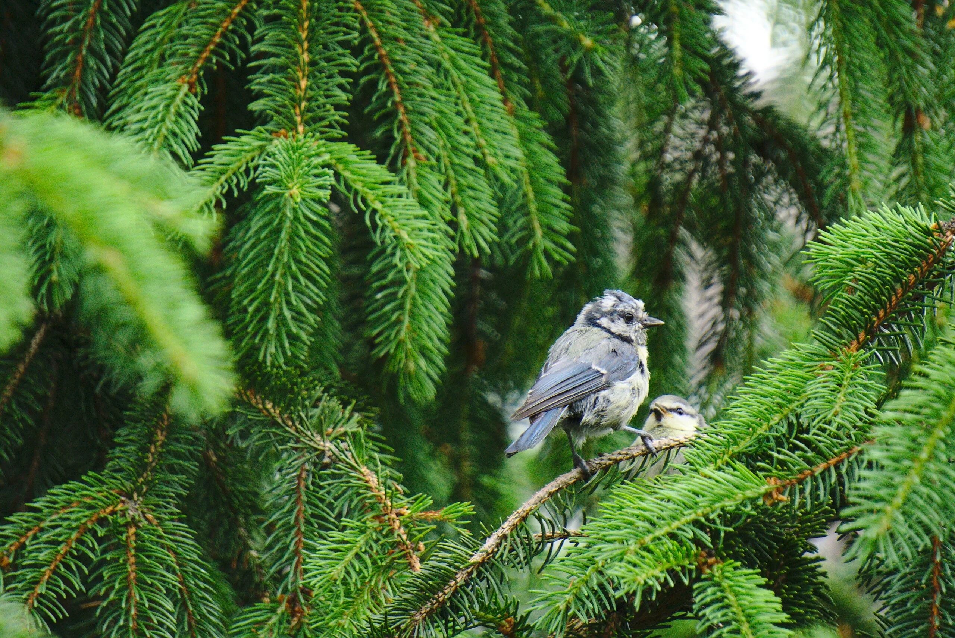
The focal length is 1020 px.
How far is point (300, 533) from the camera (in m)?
0.432
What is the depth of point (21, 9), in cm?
49.1
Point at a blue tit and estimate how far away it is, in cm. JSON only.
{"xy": [590, 376], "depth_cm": 57.6}
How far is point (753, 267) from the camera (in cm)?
58.5
